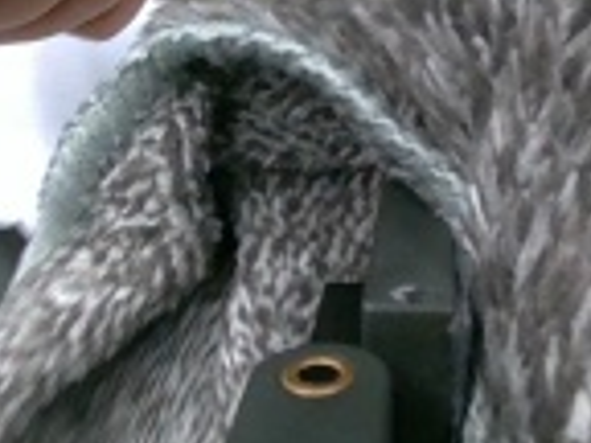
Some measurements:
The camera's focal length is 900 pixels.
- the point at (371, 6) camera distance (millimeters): 88
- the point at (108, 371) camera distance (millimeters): 101
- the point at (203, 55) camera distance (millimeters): 94
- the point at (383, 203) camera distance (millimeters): 89
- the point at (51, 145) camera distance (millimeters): 311
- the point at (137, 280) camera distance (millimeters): 96
